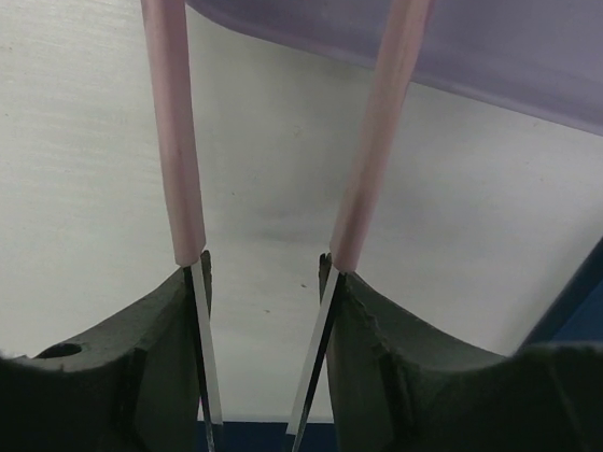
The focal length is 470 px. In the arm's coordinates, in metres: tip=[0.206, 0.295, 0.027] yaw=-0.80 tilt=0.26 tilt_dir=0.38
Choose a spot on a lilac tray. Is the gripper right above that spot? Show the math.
Lilac tray: at (577, 34)
Spot straight below the gripper: (258, 221)
Error right in the image ≈ 0.090 m
Error up in the image ≈ 0.065 m
Image right, in the arm's axes = (cos(yaw), sin(yaw)) = (cos(-0.80), sin(-0.80)) = (0.697, -0.717)
Image up, in the arm's axes = (-sin(yaw), cos(yaw)) = (0.717, 0.697)
Move = error right · image right + error up · image up = 0.090 · (0.697, -0.717) + 0.065 · (0.717, 0.697) = (0.109, -0.019) m
Target = tip + move = (0.206, 0.295) + (0.109, -0.019) = (0.315, 0.276) m
Length of the move = √(0.109² + (-0.019)²) = 0.111 m
Lined up (within 0.02 m)? 0.111 ≥ 0.02, so no
